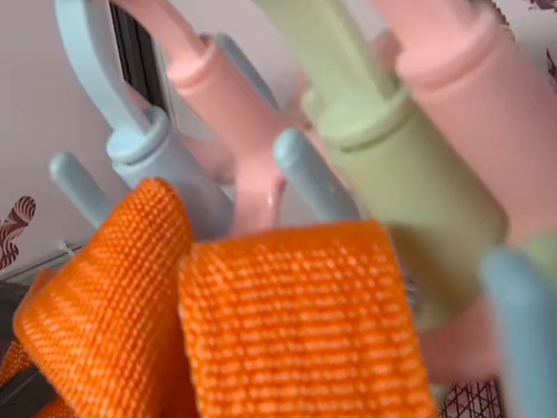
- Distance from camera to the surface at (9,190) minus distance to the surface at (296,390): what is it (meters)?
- 0.467 meters
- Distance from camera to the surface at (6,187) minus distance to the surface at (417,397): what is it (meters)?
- 0.464 meters
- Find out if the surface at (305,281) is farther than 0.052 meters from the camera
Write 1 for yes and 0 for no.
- 1
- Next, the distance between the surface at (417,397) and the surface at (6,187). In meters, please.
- 0.552 meters
